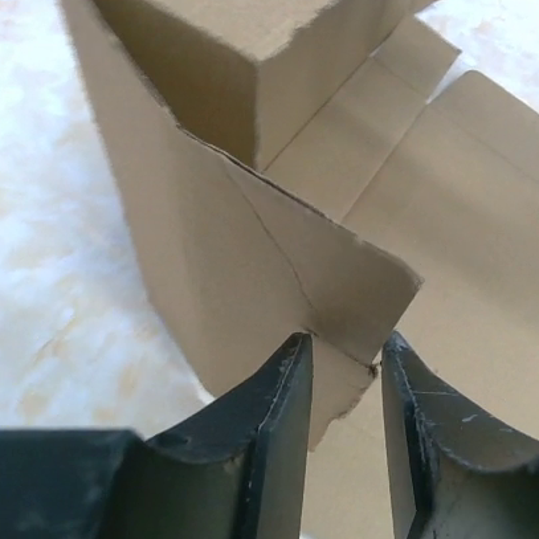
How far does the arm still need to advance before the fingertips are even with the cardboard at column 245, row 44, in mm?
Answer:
Still 35 mm.
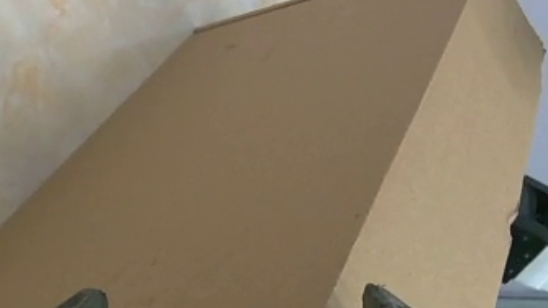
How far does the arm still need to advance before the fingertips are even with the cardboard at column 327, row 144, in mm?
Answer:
Still 75 mm.
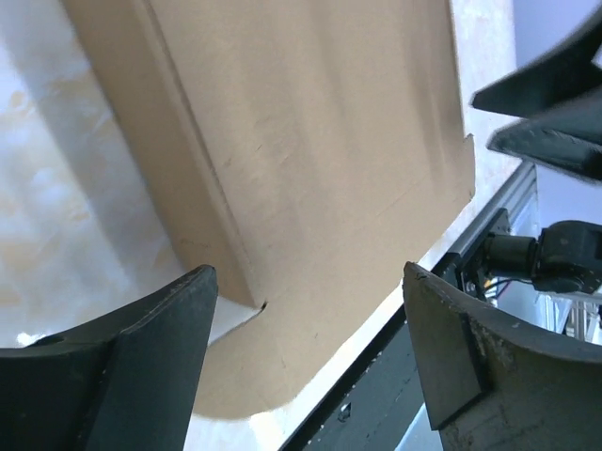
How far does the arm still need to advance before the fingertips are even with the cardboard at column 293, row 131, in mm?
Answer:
Still 68 mm.
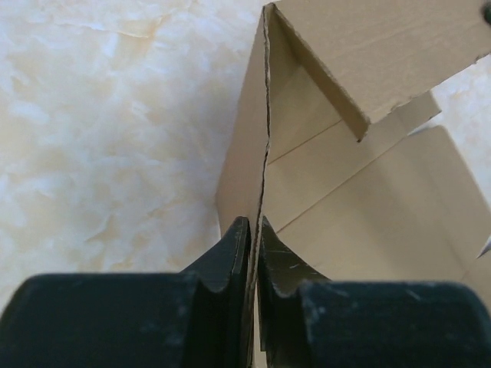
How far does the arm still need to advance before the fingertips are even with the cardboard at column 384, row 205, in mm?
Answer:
Still 117 mm.
